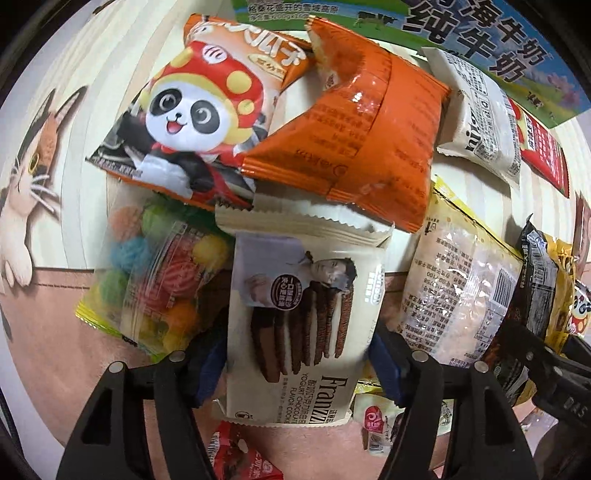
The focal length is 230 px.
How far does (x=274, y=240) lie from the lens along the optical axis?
0.264 feet

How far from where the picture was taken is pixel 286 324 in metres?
0.081

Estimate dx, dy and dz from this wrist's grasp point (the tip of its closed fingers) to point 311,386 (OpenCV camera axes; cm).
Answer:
(0.6, 2.5, -4.4)

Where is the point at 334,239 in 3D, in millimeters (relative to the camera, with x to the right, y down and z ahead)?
(13, -4, 82)

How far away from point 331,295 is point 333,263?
12 millimetres

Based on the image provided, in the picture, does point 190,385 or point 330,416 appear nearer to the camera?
point 190,385

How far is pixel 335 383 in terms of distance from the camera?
8.8cm

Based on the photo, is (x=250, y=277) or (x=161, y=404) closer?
(x=161, y=404)

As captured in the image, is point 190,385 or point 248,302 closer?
point 190,385

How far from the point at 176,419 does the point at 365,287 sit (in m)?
0.079

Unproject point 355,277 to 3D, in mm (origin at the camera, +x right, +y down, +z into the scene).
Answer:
(22, 10, 83)

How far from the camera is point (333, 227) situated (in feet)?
0.267

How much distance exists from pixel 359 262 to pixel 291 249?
2.6 cm

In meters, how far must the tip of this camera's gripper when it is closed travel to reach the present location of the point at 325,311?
0.051

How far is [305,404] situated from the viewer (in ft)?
0.287

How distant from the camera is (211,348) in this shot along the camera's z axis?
0.247 ft

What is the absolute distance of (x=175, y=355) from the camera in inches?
2.70

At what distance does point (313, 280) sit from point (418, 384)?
0.172ft

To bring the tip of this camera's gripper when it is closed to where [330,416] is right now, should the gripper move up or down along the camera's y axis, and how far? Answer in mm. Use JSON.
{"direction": "down", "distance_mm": 48}

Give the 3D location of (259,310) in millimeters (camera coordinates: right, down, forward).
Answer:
(-14, 22, 81)

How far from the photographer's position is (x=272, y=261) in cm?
8.0

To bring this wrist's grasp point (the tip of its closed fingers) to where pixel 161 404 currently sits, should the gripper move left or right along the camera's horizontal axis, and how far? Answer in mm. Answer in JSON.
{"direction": "left", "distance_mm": 38}

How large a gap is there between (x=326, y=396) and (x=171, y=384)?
0.223 feet

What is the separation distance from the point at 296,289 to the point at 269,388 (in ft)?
0.156

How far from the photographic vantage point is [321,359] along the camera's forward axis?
0.085 m
